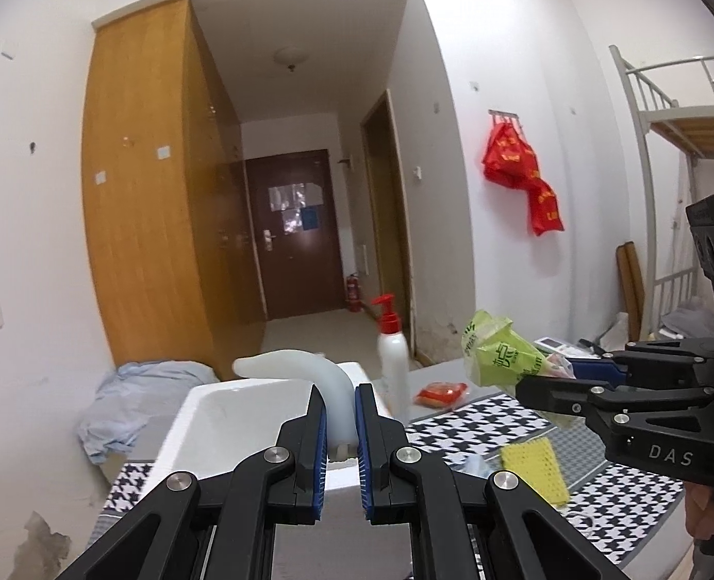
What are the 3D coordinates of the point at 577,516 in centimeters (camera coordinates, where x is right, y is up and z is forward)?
(24.5, -23.6, 21.3)

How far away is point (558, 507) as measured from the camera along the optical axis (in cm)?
23.5

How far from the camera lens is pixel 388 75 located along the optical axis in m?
1.95

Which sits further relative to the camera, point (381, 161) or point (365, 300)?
point (365, 300)

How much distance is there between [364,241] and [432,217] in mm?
1654

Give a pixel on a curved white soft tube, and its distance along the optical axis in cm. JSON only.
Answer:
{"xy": [308, 373], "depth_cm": 12.4}

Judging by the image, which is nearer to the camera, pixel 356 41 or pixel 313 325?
pixel 356 41

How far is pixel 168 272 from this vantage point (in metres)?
1.26

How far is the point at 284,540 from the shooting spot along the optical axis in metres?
0.15

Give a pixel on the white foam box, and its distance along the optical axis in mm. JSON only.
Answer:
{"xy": [246, 411], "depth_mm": 297}

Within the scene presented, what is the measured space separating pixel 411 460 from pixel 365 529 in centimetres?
14.3

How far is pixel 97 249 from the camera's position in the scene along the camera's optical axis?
114.9cm

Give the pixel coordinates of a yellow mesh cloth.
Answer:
(534, 470)

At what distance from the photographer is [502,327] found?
0.16 m

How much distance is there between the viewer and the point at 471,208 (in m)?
1.42

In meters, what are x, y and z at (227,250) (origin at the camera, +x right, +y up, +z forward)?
(-0.883, 0.281, 2.033)

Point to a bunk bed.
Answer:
[684,122]

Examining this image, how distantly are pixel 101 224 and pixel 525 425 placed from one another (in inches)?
68.12

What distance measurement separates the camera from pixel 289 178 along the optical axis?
12.193 ft

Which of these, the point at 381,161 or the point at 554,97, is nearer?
the point at 554,97

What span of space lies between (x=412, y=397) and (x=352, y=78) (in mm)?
3179
